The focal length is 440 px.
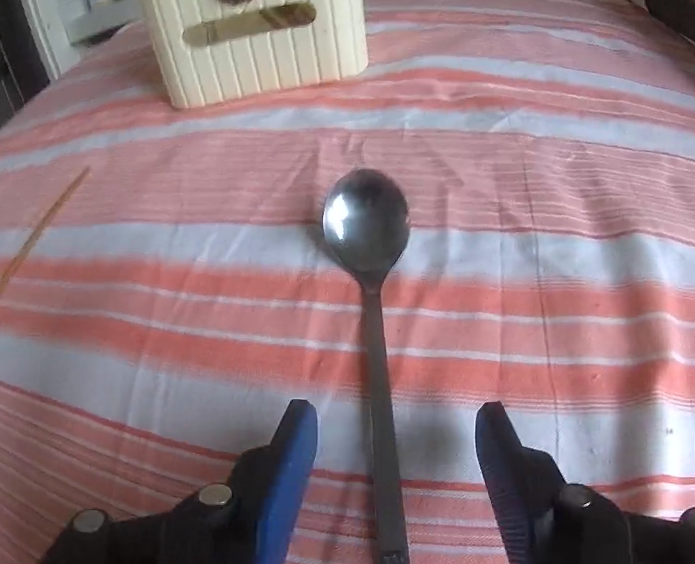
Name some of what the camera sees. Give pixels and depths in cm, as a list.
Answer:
- bench (653,300): 14.3 cm

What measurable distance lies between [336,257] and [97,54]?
62.8cm

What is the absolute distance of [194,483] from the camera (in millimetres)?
127

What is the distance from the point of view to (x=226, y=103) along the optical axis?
0.301 meters

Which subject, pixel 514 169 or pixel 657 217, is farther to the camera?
pixel 514 169

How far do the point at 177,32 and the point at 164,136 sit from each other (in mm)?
77

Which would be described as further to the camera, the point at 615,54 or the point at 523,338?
the point at 615,54

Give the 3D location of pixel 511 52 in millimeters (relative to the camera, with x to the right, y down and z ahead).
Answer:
(128, -188, 304)

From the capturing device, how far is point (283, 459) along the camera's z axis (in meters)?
0.087

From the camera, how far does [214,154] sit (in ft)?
0.831

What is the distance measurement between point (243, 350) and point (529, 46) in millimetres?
332

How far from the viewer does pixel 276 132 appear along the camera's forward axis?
0.260m

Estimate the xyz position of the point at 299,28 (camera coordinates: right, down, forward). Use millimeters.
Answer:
(-37, -174, 267)

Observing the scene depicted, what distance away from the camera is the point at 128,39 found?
1.793ft

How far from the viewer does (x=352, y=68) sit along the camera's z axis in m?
0.298

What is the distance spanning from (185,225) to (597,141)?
0.234m

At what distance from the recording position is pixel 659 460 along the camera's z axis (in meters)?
0.104

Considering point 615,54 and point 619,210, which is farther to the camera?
point 615,54
